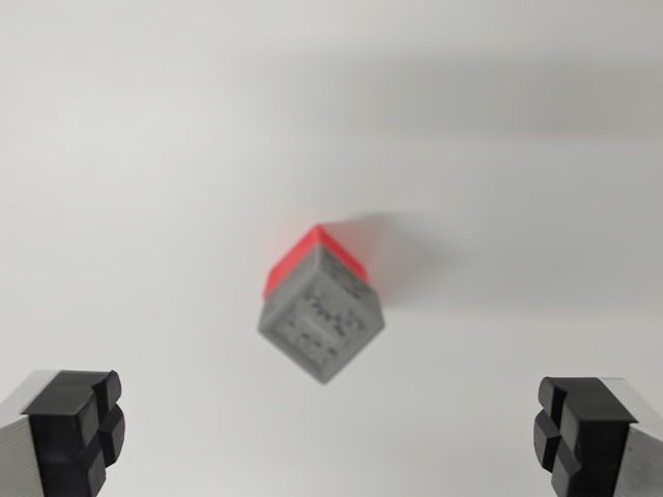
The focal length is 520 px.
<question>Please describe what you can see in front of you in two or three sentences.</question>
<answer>A grey block with a textured pattern on its face sits on top of a red block, on a plain white surface. The dark fingertips of my gripper show at the lower left and lower right, and soft shadows fall to the right of the blocks.</answer>
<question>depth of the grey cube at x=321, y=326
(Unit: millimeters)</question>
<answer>306 millimetres.</answer>
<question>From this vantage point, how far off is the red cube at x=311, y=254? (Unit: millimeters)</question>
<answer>336 millimetres.</answer>
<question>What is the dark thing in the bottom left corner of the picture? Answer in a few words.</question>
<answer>One of my gripper fingers</answer>
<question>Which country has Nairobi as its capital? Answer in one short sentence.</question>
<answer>Nairobi is the capital of Kenya.</answer>
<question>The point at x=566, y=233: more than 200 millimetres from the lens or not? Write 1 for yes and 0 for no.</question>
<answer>1</answer>
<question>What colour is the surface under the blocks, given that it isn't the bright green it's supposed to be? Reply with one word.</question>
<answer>White</answer>
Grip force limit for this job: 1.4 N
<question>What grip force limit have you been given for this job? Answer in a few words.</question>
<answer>1.4 N</answer>
